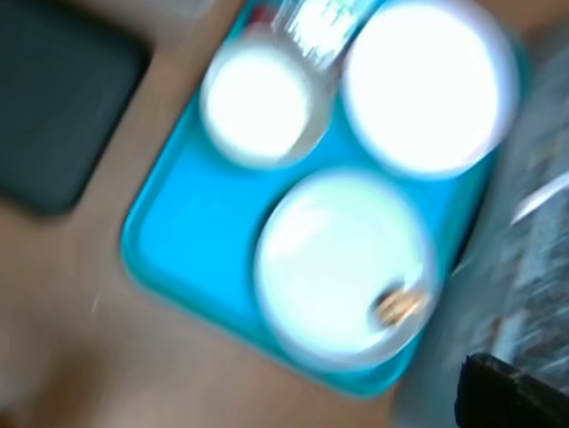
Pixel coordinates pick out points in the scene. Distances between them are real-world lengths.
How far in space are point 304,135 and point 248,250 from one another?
12.1 cm

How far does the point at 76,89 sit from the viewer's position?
424 mm

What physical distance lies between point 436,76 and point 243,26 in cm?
21.9

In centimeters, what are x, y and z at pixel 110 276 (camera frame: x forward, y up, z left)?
(42.4, -5.5, 15.5)

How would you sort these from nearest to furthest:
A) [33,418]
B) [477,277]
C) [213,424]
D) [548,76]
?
[33,418] → [213,424] → [477,277] → [548,76]

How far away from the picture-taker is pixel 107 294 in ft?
1.386

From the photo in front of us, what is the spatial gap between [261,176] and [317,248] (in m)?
0.089

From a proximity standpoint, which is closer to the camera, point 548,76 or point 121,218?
point 121,218

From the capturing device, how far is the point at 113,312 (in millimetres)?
423

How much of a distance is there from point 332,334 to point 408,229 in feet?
0.435

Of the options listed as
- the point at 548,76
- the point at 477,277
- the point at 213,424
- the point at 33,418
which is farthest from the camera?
the point at 548,76

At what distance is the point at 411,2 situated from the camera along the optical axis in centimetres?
52.7

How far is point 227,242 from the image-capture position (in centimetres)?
45.9

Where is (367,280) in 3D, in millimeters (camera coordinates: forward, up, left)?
(499, -65, -80)

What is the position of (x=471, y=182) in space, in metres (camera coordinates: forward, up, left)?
(0.547, 0.034, -0.197)

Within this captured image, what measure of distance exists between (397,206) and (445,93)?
0.464ft

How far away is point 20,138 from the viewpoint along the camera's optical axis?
0.405 m

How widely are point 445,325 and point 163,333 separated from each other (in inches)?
10.57

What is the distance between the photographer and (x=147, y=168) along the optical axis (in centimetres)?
44.2

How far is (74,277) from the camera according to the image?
414mm

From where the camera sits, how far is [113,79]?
435 millimetres

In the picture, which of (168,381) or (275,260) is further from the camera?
(275,260)

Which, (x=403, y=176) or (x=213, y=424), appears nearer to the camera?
(x=213, y=424)
